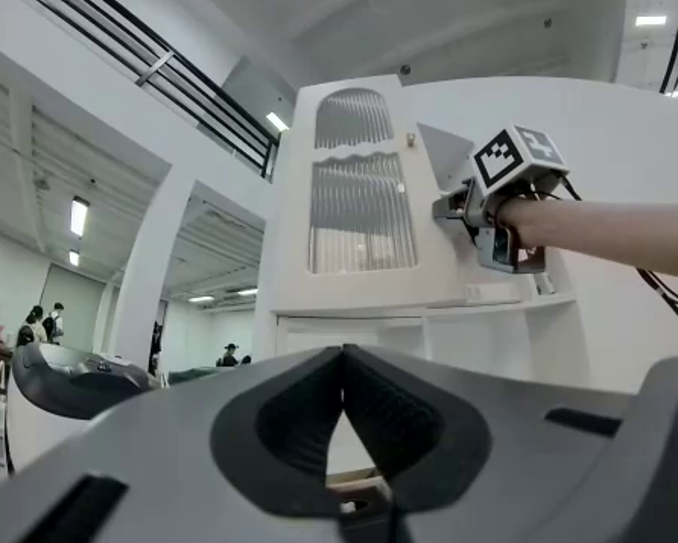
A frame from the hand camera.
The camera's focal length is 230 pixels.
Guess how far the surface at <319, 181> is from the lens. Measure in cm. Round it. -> 44
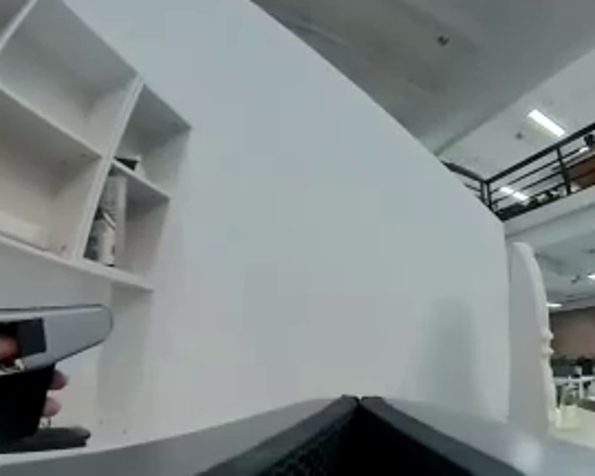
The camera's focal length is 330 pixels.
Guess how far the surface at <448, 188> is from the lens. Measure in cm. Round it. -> 194
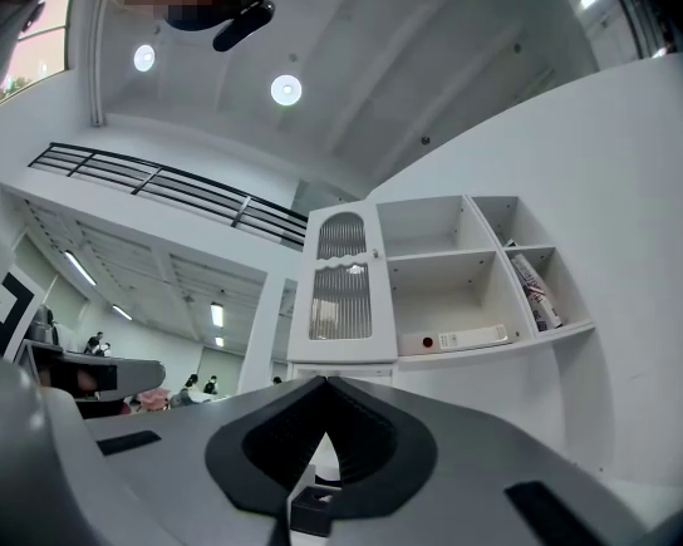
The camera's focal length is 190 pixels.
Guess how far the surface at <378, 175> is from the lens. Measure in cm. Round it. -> 449
